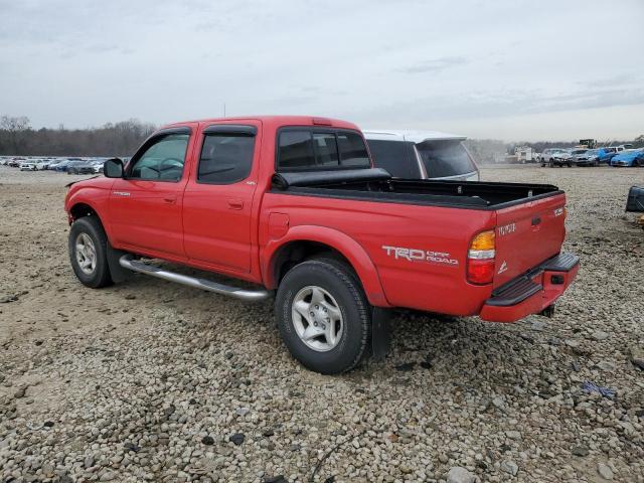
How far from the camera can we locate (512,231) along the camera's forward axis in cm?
321

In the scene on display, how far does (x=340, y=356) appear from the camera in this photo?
3588 mm

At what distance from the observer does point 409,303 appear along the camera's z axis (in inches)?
129

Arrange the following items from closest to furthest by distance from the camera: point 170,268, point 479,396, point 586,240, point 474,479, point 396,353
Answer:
point 474,479, point 479,396, point 396,353, point 170,268, point 586,240

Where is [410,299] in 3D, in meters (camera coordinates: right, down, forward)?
(0.57, 0.37, 3.26)

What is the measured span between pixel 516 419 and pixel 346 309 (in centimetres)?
130

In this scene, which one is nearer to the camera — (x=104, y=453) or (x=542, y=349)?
(x=104, y=453)

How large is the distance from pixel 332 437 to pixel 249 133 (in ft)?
8.28

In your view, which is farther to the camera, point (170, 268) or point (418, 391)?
point (170, 268)

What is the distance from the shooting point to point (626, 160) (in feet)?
117

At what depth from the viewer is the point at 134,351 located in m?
4.19

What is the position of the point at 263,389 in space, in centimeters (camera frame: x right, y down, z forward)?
(-42, 106, 359)

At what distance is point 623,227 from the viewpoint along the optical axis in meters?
9.55

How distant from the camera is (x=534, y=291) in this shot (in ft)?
10.9

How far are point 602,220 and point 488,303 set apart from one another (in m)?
8.84

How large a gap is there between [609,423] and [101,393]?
11.1 feet

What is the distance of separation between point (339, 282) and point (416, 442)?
1139 mm

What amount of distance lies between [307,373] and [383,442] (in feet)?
3.11

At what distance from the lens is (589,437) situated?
3047 mm

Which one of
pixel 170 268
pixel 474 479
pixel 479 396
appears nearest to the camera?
pixel 474 479

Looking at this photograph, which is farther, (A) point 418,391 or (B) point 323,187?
(B) point 323,187

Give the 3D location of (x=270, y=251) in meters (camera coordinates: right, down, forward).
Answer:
(-0.40, 0.07, 3.92)

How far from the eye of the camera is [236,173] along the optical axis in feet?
14.0
